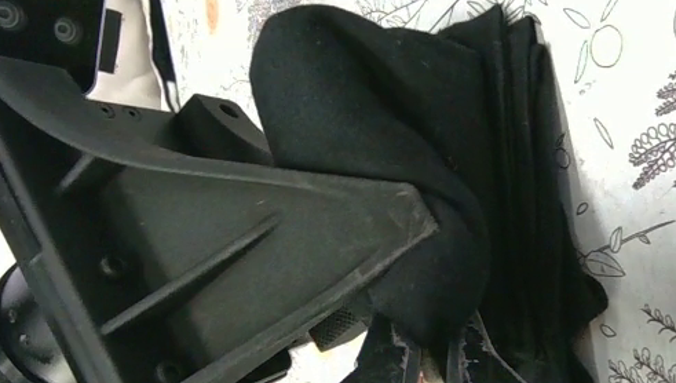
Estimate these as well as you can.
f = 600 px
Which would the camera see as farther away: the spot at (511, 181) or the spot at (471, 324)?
It's the spot at (511, 181).

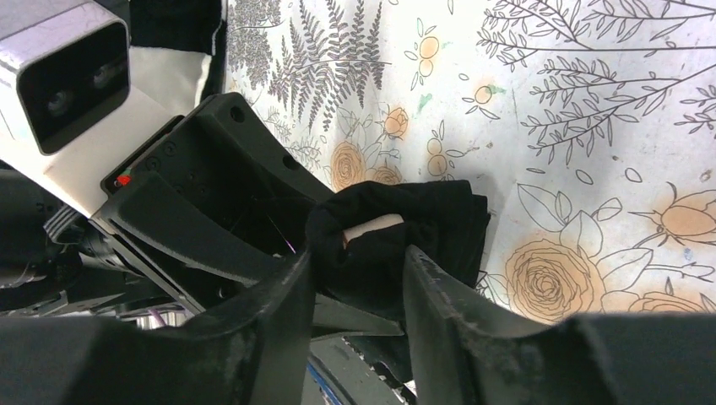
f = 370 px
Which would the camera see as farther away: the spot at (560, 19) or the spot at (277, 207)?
It's the spot at (277, 207).

